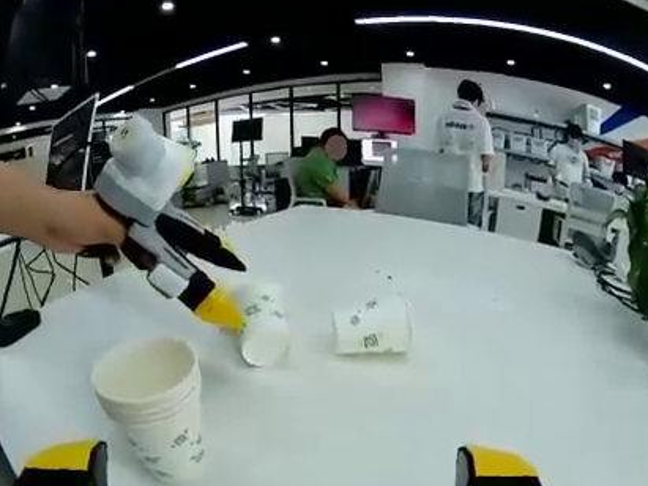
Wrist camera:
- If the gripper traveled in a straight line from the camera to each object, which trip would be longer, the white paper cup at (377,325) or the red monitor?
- The red monitor.
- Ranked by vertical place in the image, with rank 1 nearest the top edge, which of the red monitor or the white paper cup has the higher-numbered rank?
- The white paper cup.
